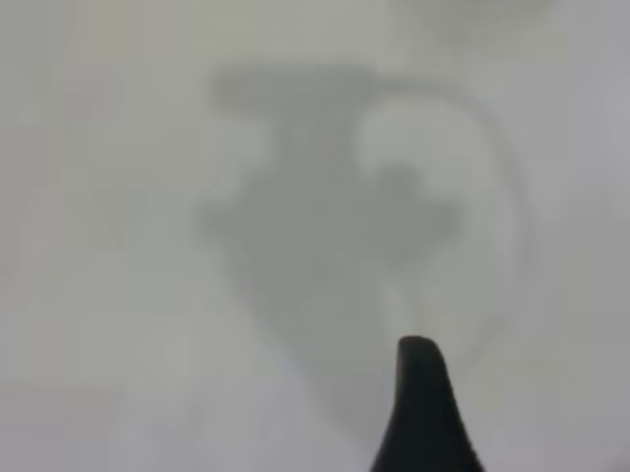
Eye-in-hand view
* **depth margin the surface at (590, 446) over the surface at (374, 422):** 33.2 cm
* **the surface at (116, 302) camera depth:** 39.3 cm
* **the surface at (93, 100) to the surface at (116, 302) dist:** 12.7 cm
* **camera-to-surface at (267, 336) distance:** 40.1 cm
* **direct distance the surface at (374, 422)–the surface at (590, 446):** 39.5 cm
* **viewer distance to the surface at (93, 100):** 36.2 cm
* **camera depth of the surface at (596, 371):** 41.1 cm
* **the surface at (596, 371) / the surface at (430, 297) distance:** 12.5 cm
